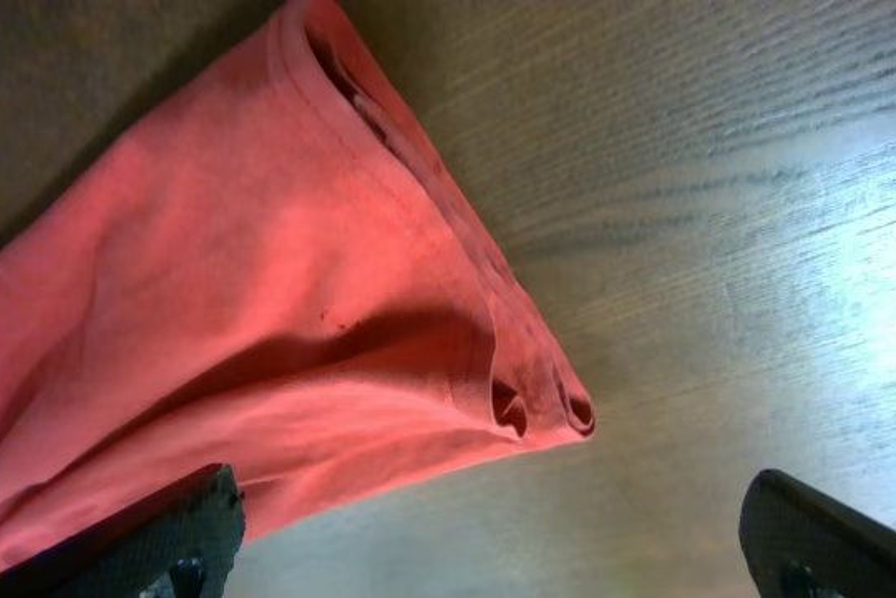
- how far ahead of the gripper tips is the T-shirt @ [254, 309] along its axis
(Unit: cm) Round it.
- ~10 centimetres
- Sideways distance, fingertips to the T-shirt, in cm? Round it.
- Left by 8 centimetres
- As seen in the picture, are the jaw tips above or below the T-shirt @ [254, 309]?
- Below
